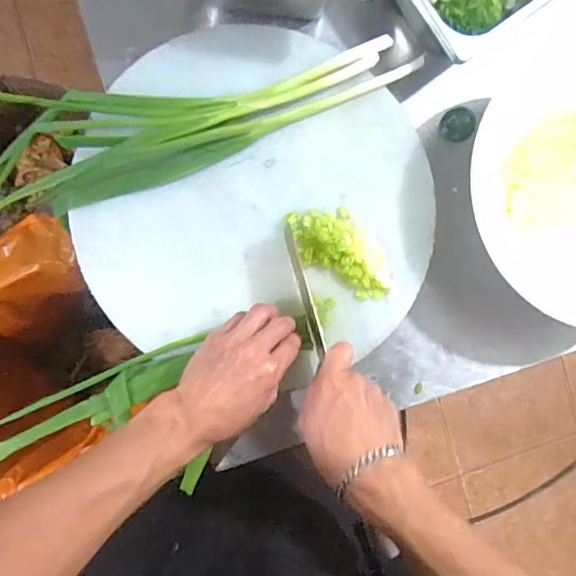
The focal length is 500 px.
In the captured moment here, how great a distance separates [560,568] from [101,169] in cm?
162.5

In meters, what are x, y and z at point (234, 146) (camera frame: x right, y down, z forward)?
(-0.054, -0.141, 0.494)

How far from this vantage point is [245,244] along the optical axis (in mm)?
499

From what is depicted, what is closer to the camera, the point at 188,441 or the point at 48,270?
the point at 188,441

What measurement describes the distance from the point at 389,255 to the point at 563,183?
0.23 m

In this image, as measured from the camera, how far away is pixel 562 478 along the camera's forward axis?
1.44m

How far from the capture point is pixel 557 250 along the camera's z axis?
57.8cm

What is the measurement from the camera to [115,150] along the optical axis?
0.46m

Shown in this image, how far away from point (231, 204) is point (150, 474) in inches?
10.28

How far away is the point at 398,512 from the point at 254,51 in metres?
0.44

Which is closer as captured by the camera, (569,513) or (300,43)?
(300,43)

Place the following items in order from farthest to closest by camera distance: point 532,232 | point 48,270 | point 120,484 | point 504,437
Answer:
point 504,437, point 48,270, point 532,232, point 120,484

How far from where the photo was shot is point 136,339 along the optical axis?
1.576ft

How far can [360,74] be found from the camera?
51.7 cm

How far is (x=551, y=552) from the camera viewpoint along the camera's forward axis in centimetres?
141.3

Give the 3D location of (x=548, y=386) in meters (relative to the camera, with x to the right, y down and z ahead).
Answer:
(0.740, 0.281, 1.409)

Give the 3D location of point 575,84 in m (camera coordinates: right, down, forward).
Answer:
(0.323, -0.229, 0.558)

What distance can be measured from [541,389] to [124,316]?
4.259ft

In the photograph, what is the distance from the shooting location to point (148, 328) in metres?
0.48

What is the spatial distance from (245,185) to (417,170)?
0.18 m

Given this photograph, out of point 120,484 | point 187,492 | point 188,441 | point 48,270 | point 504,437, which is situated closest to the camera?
point 120,484

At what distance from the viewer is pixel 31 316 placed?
0.87 metres

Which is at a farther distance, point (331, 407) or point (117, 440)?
point (331, 407)
